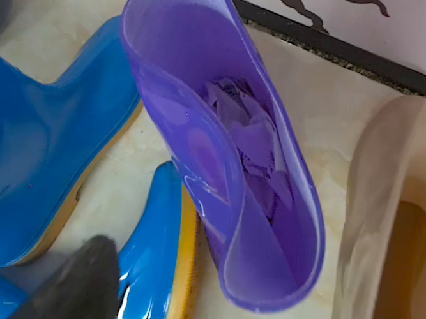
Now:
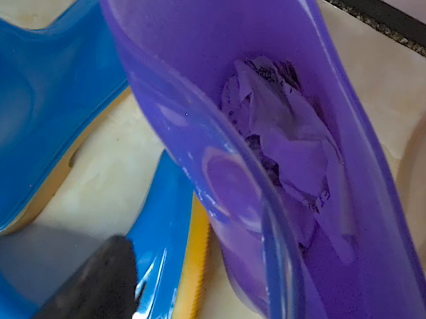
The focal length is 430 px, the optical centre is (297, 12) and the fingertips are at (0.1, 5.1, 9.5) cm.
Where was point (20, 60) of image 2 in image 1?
[41, 108]
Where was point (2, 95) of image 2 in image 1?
[27, 137]
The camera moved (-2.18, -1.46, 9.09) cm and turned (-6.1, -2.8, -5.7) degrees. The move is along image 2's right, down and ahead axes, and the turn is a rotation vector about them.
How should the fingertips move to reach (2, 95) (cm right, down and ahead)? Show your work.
In image 1: (27, 137)
Lens distortion: small
Without the rotation = (27, 137) rotated by (6.1, 2.8, 5.7) degrees = (52, 61)
Shift in x = 52 − 2 = 50 px
Pixels from centre = 52 − 297 = -245 px
Depth = (focal length × move right − pixels from centre × move ahead) / shift = (430 × (-2.18) − (-245) × 9.09) / 50 = (-937.4 − (-2227.05)) / 50 = 1289.65 / 50 = 25.8 cm
Right of the camera ≈ -17.7 cm
Down from the camera ≈ 4.7 cm
Offset = (right, down, depth) − fingertips = (-17.7, 4.7, 25.8) − (0.1, 5.1, 9.5) = (-17.8, -0.4, 16.3) cm
If I closed now, would that point be between the fingertips? no
